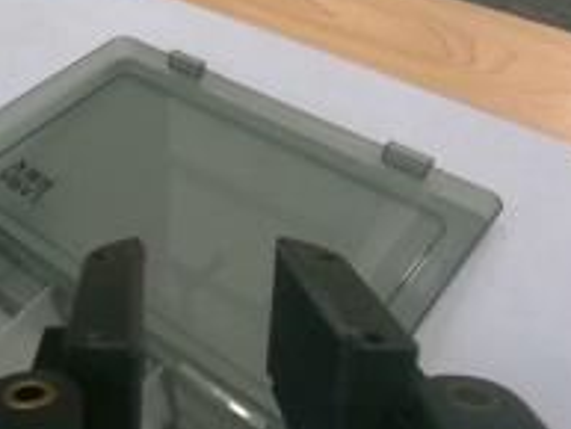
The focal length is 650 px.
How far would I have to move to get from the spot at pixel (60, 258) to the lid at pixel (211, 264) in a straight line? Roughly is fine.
~6 centimetres.

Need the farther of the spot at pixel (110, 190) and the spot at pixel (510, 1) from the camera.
The spot at pixel (510, 1).

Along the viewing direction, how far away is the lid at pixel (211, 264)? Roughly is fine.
~26 centimetres.

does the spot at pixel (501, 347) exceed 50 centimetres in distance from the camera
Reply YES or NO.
NO.

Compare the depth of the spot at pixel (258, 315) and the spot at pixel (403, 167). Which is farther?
The spot at pixel (403, 167).

